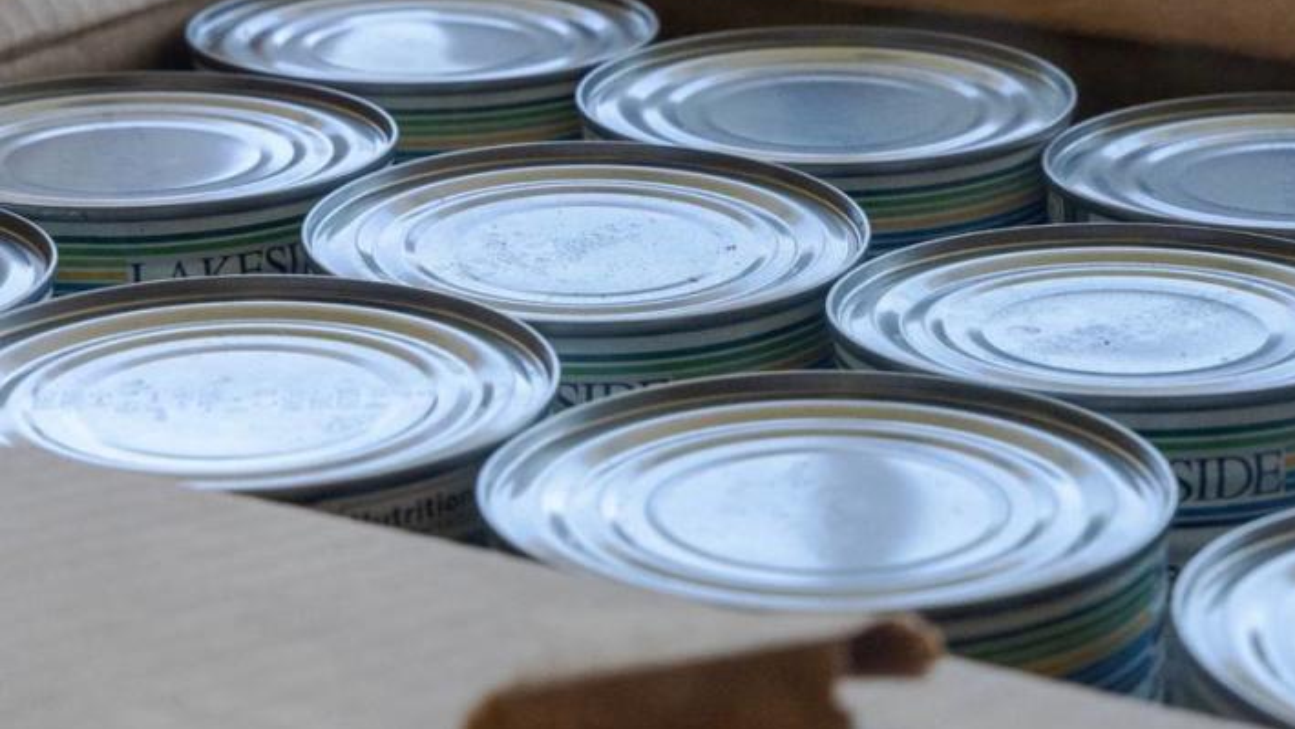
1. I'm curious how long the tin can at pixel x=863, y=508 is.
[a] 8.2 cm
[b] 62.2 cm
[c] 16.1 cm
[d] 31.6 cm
a
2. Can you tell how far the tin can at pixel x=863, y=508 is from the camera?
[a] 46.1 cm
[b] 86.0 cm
a
